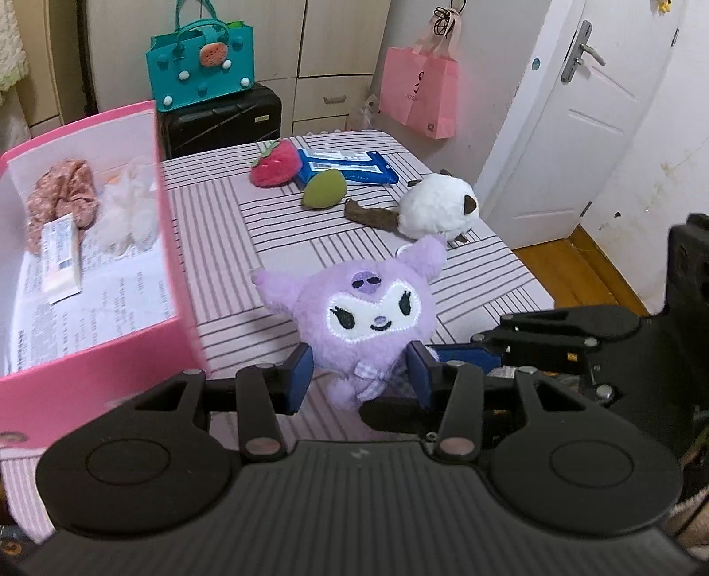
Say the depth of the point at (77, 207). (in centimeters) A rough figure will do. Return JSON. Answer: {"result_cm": 25}
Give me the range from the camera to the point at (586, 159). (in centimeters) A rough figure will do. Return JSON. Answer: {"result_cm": 108}
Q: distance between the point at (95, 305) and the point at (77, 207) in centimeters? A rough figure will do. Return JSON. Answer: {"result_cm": 12}
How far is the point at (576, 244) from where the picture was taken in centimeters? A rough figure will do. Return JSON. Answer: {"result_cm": 156}
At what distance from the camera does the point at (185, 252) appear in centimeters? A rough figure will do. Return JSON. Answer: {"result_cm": 29}
